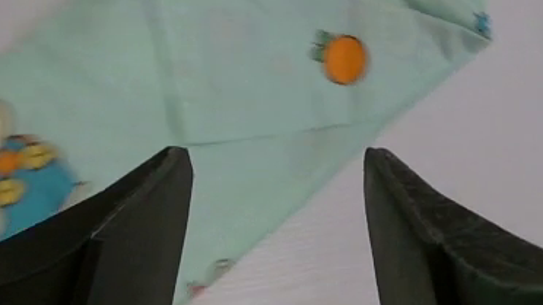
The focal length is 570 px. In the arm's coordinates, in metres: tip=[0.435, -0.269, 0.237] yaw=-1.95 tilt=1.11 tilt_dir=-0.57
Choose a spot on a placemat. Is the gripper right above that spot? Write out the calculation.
Placemat: at (247, 44)
Where the gripper would land: (159, 183)
Error right in the picture ≈ 0.054 m
Error up in the picture ≈ 0.094 m
Picture right, in the arm's axes = (cos(yaw), sin(yaw)) = (cos(-1.95), sin(-1.95)) = (-0.370, -0.929)
Picture up, in the arm's axes = (-sin(yaw), cos(yaw)) = (0.929, -0.370)
Move = error right × picture right + error up × picture up = 0.054 × (-0.370, -0.929) + 0.094 × (0.929, -0.370) = (0.067, -0.085) m
Goal = tip + move = (0.435, -0.269) + (0.067, -0.085) = (0.502, -0.354) m
Length of the move = √(0.067² + (-0.085)²) = 0.108 m
Lined up (within 0.02 m)? 0.108 ≥ 0.02, so no
